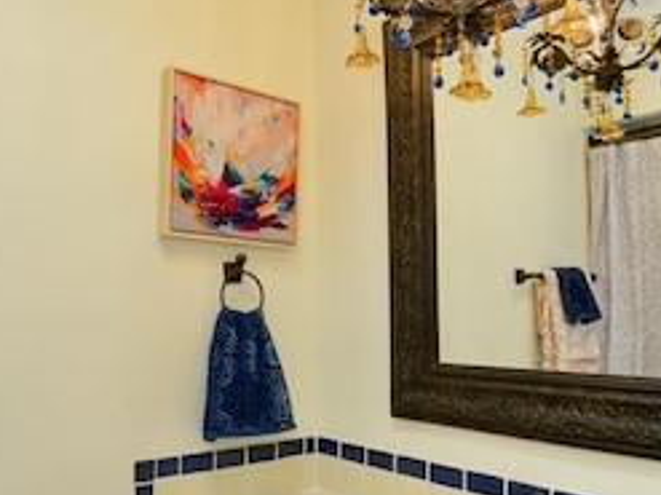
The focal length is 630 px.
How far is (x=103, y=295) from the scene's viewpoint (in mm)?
1413

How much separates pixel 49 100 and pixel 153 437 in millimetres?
831

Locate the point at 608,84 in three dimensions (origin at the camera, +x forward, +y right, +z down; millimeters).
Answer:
(1344, 509, -302)

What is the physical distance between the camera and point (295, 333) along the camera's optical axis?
5.93ft

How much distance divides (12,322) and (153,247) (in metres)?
0.39

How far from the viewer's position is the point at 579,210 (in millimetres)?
1362

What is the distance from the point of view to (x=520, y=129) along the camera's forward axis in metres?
1.46

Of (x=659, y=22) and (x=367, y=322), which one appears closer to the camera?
(x=659, y=22)

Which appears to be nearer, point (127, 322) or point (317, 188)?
point (127, 322)

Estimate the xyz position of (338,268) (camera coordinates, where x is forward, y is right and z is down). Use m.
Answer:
(1.82, 0.00, 0.07)

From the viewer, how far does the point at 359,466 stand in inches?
66.7

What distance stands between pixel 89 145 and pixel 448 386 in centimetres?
102

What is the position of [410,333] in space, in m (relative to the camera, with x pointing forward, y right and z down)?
(1.60, 0.18, 0.22)

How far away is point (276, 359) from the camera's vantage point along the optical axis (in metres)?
1.64

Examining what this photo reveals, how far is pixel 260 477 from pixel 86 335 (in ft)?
2.08

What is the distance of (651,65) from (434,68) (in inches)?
18.8

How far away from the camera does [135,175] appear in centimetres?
150

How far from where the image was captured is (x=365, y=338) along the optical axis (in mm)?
1727

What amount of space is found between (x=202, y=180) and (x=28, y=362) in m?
0.62

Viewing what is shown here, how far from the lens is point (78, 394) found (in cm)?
135

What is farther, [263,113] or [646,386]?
[263,113]
